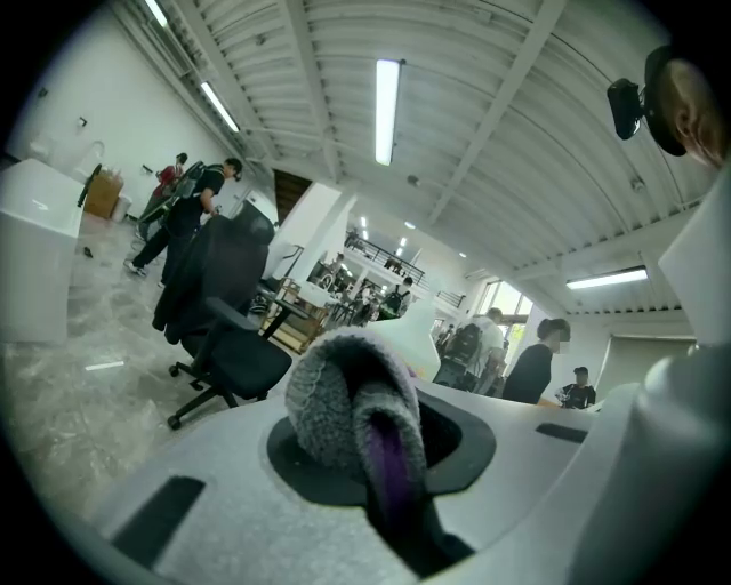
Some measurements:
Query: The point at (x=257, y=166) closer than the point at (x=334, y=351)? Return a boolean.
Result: false
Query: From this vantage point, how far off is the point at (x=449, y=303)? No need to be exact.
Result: That's 5.1 m.
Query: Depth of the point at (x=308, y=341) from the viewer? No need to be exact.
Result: About 2.3 m.
